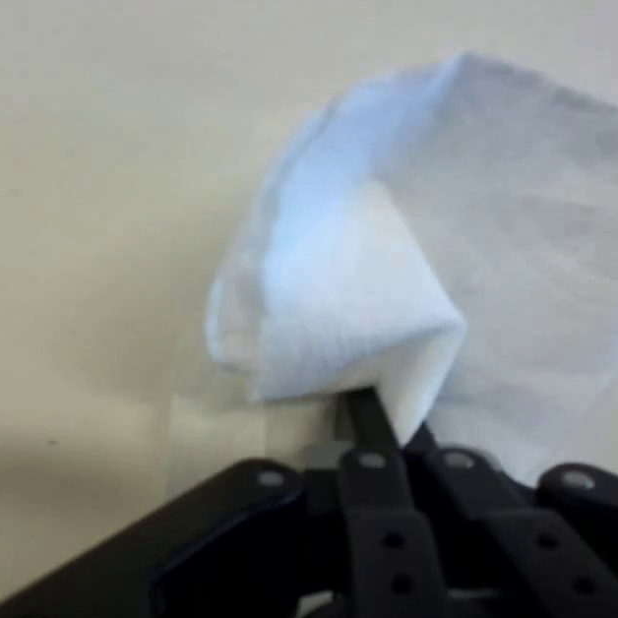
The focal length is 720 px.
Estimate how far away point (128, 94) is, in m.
0.152
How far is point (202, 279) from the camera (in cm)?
16.3
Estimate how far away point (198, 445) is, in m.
0.173
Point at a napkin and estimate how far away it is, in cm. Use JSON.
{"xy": [548, 216], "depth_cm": 16.1}
